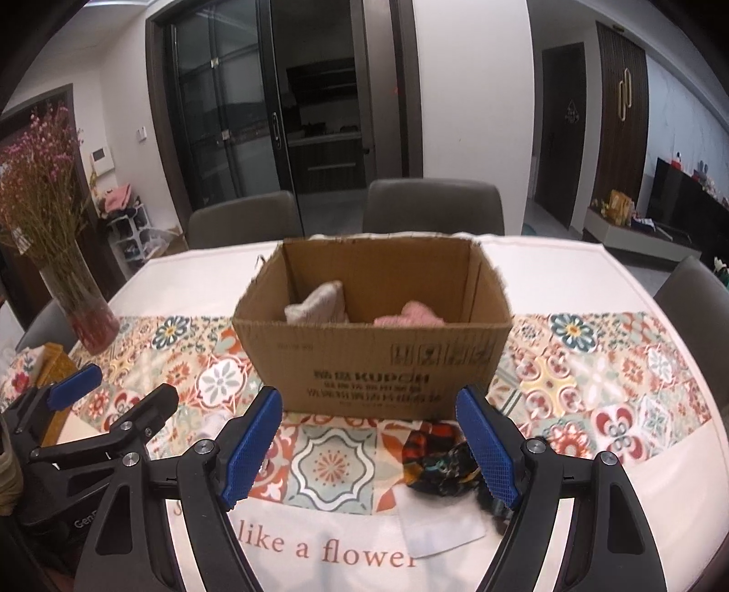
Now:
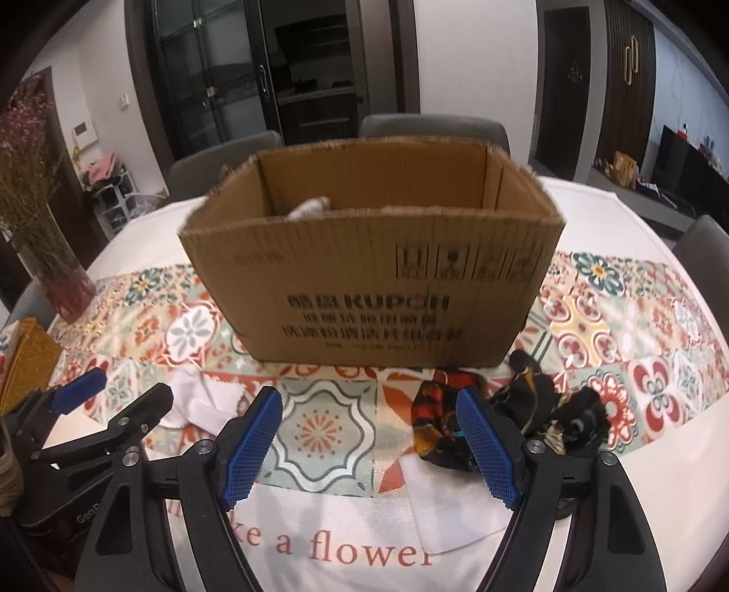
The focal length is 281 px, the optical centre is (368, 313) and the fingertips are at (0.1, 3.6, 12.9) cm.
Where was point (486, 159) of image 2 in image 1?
[469, 252]
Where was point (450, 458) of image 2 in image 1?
[430, 486]
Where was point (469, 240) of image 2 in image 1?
[440, 342]
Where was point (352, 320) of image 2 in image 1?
[359, 388]
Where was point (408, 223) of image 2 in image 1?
[399, 333]
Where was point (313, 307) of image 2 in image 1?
[332, 378]
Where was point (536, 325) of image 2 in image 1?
[508, 384]
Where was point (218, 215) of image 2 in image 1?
[256, 300]
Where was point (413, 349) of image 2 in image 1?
[404, 407]
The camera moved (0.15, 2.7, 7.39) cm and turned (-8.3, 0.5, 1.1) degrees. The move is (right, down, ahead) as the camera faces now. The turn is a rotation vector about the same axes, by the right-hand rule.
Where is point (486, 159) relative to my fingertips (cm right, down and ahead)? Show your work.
In image 1: (469, 252)
Lens distortion: too large to triangulate
Estimated depth ≈ 21.5 cm
Right of the camera ≈ 10.9 cm
Down from the camera ≈ -14.3 cm
From the fingertips = (right, down, depth) − fingertips = (10.9, -14.3, 21.5) − (0.1, 3.6, 12.9) = (10.8, -17.9, 8.6) cm
Is that point where the fingertips would close? no
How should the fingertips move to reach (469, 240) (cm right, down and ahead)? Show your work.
In image 1: (440, 342)
Lens distortion: too large to triangulate
Estimated depth ≈ 13.0 cm
Right of the camera ≈ 5.0 cm
Down from the camera ≈ -3.7 cm
From the fingertips = (right, down, depth) − fingertips = (5.0, -3.7, 13.0) − (0.1, 3.6, 12.9) = (4.9, -7.3, 0.1) cm
Is that point where the fingertips would close? no
